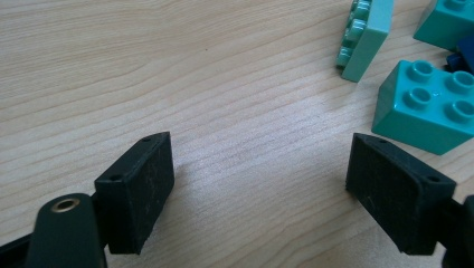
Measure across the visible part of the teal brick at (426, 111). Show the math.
True span ≈ 3.6 cm
Edge pixels: (417, 146), (438, 69)
Span in the image = sqrt((438 - 417)^2 + (146 - 69)^2) = 80 px
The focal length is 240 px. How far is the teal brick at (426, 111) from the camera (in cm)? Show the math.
Distance = focal length * true span / span in the image = 240 * 3.6 / 80 = 10.8 cm
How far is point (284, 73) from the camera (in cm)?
13.4
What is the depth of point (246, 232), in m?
0.094
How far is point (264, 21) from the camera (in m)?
0.155
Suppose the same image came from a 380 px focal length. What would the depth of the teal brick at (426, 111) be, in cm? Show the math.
Distance = focal length * true span / span in the image = 380 * 3.6 / 80 = 17.1 cm
